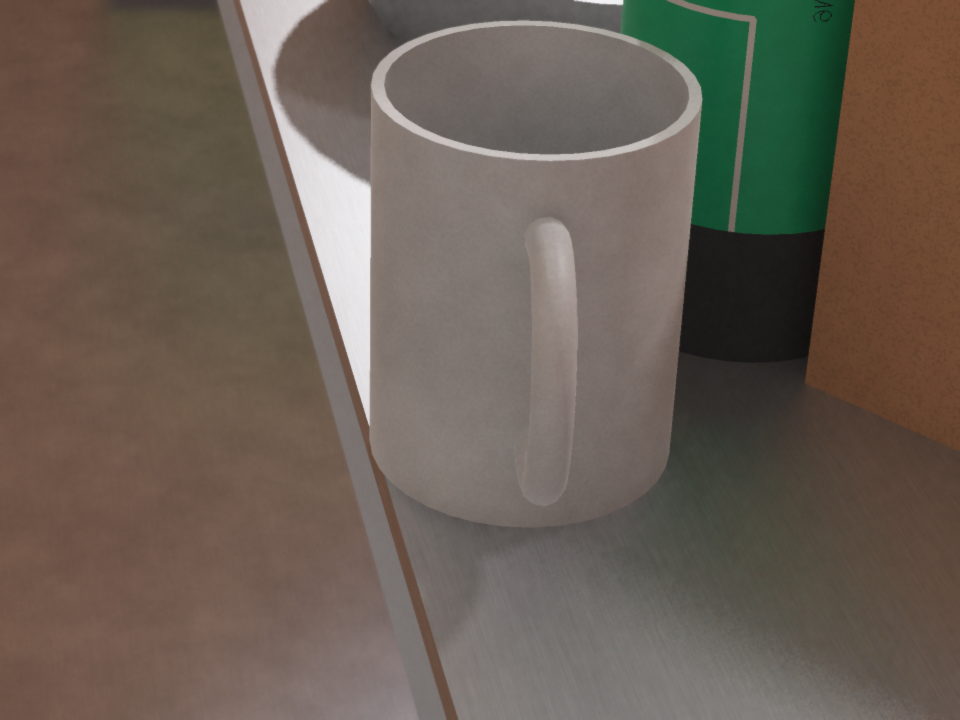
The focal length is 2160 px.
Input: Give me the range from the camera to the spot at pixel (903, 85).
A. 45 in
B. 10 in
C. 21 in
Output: C
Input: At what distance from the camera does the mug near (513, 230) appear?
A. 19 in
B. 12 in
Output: A
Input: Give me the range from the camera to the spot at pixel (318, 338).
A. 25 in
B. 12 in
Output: A
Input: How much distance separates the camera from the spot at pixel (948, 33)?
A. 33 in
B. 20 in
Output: B
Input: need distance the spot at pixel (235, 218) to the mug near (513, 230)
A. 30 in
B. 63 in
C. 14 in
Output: B
